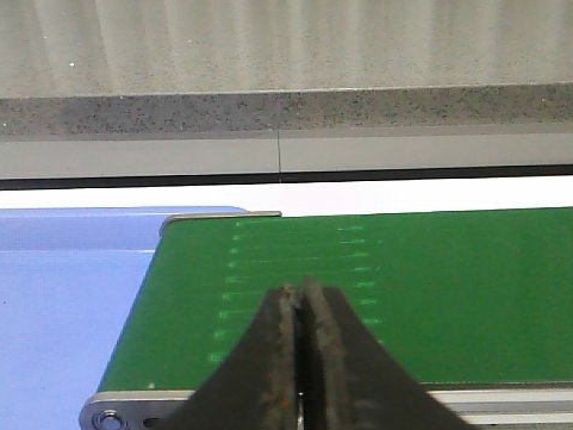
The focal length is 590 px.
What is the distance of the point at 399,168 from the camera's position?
0.574 meters

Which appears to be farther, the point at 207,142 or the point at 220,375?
the point at 207,142

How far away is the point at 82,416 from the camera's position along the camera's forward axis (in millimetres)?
256

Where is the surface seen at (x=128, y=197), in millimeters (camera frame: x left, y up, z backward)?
(151, 17, -566)

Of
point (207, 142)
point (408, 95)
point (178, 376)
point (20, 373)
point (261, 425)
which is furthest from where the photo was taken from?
point (207, 142)

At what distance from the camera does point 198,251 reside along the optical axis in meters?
0.351

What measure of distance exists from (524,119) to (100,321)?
40.4 centimetres

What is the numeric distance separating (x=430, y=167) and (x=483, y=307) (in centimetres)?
29.7

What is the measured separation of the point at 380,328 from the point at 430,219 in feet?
0.359

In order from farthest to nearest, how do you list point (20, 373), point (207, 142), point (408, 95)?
point (207, 142), point (408, 95), point (20, 373)

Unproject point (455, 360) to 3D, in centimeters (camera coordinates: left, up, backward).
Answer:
(-7.5, -6.5, -26.4)

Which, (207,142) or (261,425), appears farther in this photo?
(207,142)

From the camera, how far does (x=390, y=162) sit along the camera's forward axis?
0.570 meters

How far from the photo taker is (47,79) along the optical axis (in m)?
0.594

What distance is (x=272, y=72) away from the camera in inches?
23.12

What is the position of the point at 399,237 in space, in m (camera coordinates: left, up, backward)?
(-0.068, -0.014, -0.353)

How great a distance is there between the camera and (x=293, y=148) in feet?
1.852

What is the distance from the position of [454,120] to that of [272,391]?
1.652 feet

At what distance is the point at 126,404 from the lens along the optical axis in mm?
253

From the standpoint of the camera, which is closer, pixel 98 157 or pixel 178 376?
pixel 178 376

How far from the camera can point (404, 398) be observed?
73mm

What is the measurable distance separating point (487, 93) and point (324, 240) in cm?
26.4

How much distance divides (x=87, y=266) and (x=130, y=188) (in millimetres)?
138
